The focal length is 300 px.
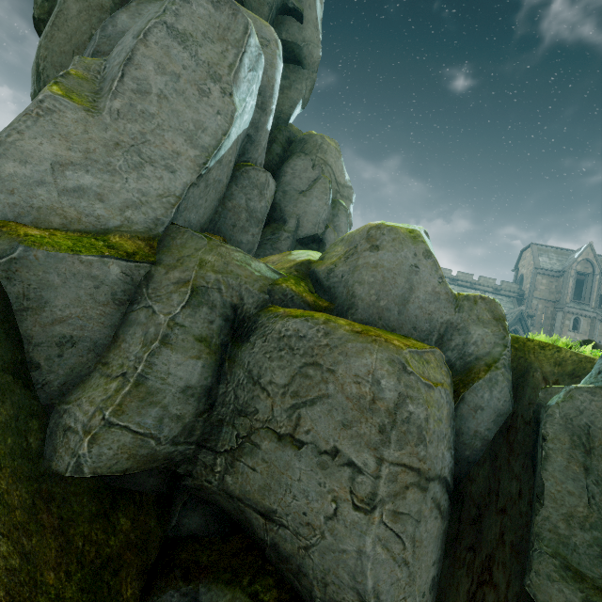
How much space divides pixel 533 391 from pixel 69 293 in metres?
9.09

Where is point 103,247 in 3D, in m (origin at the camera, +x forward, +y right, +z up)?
(5.84, -3.82, 1.03)

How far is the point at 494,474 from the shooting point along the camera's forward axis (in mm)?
5637

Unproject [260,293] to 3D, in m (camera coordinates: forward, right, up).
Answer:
(6.41, -0.87, 0.17)

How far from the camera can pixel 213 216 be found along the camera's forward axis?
948 centimetres

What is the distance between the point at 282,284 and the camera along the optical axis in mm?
6609

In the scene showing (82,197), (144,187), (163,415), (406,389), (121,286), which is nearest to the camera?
(406,389)

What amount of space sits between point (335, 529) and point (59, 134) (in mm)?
8908

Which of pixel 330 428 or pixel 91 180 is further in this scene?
pixel 91 180

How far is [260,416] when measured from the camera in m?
5.53

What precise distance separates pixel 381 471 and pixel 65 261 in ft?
20.5

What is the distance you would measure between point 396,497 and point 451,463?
1.66 metres

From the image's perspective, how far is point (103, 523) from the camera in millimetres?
5117

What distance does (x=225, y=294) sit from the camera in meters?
6.09

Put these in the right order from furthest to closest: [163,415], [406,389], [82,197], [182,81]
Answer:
[182,81] > [82,197] > [163,415] > [406,389]

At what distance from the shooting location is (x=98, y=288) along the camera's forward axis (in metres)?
5.57

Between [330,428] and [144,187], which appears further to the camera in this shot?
[144,187]

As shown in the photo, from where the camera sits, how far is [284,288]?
653 cm

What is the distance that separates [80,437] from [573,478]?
716 cm

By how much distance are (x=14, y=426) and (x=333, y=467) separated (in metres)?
4.86

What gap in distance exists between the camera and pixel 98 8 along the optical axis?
9180mm

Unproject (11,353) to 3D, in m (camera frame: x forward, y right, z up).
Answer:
(4.80, -4.61, -0.83)
